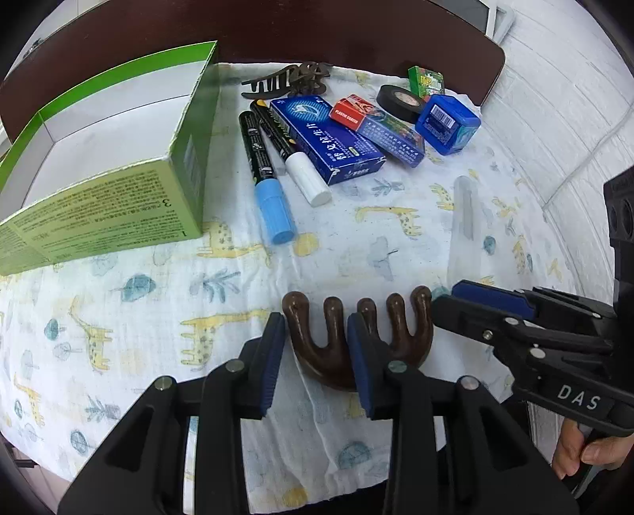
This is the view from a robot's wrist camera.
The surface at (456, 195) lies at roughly 20 centimeters from the camera.
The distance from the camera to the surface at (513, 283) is 17 centimeters.
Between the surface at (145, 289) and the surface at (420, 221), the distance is 20 centimeters.
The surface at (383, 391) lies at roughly 7 centimeters from the camera.
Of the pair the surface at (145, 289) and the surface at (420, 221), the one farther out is the surface at (420, 221).
